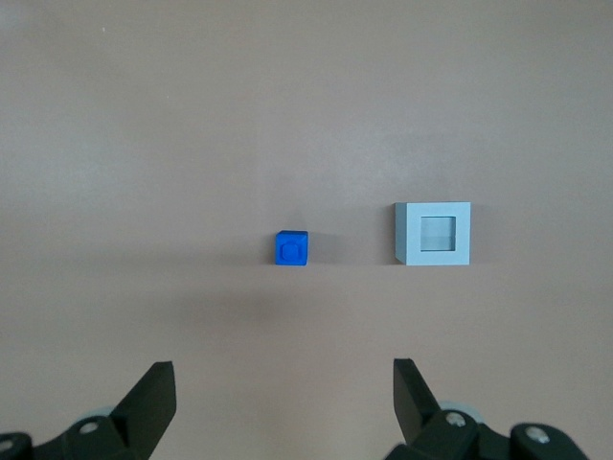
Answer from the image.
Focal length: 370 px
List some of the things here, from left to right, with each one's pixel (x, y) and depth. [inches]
- small blue cube: [291, 246]; 21.3 in
- light blue square block: [435, 233]; 21.0 in

